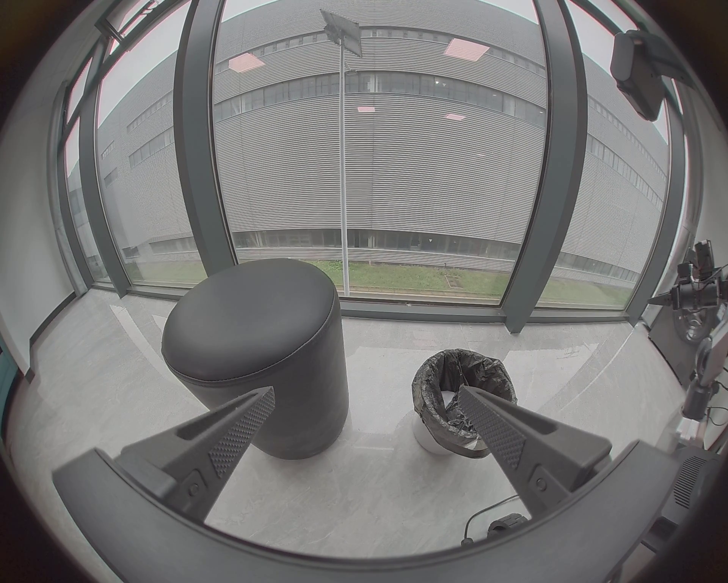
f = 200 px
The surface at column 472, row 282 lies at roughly 88.6 cm from the camera.
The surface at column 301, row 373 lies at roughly 24.0 cm from the camera.
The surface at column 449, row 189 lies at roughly 67.3 cm from the camera.
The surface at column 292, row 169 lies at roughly 67.2 cm from the camera.
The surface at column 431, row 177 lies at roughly 65.8 cm from the camera.
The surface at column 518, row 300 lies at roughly 78.8 cm from the camera.
